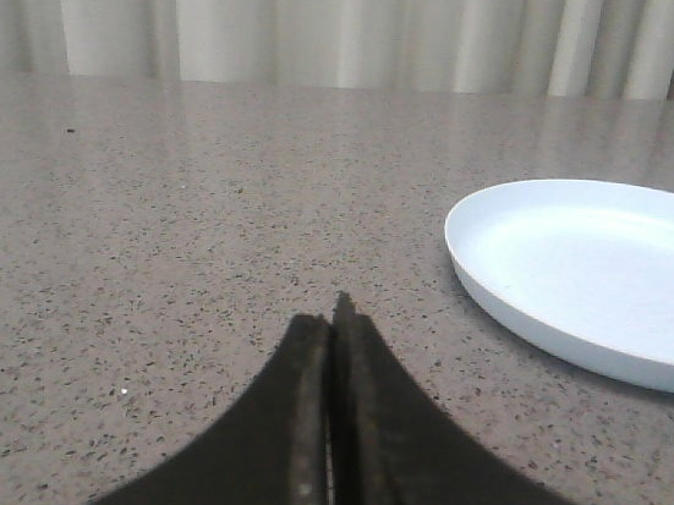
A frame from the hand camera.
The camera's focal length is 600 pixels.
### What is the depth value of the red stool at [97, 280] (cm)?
This photo doesn't show any red stool.

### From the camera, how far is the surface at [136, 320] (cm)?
26.2 cm

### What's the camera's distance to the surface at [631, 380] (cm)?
23.3 cm

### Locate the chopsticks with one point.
I can't spot any chopsticks.

